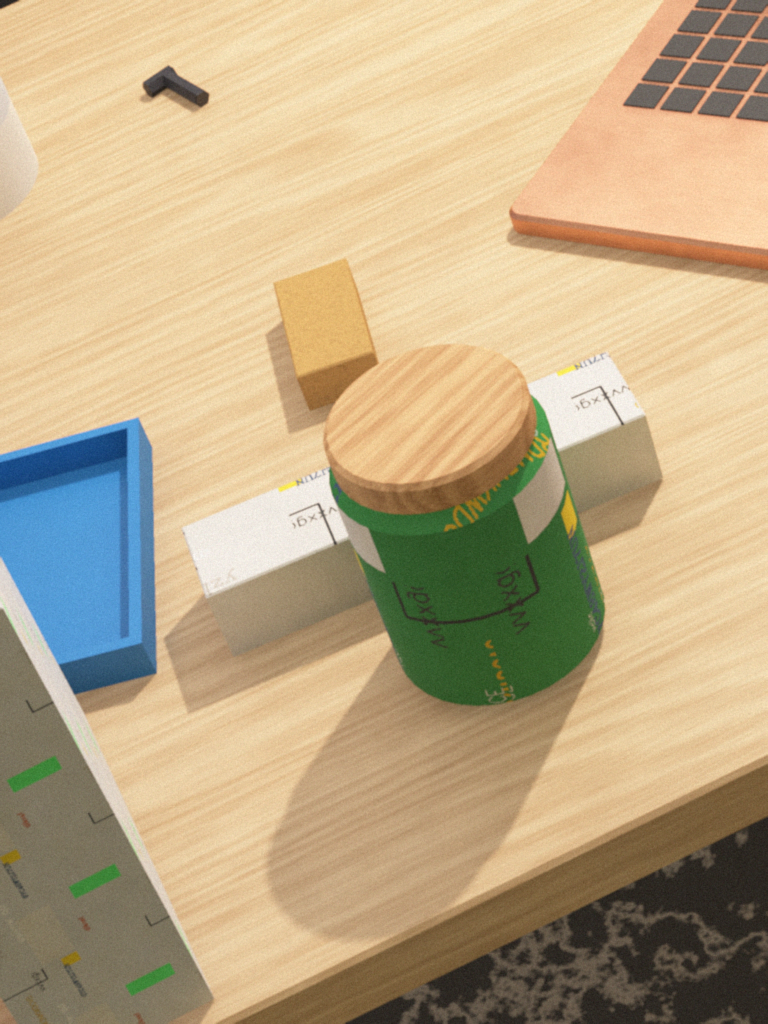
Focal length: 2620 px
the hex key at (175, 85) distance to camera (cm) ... 131.8
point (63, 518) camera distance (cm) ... 110.6
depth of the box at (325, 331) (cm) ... 111.9
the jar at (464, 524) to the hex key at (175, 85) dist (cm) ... 49.3
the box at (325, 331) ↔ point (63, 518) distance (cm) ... 13.7
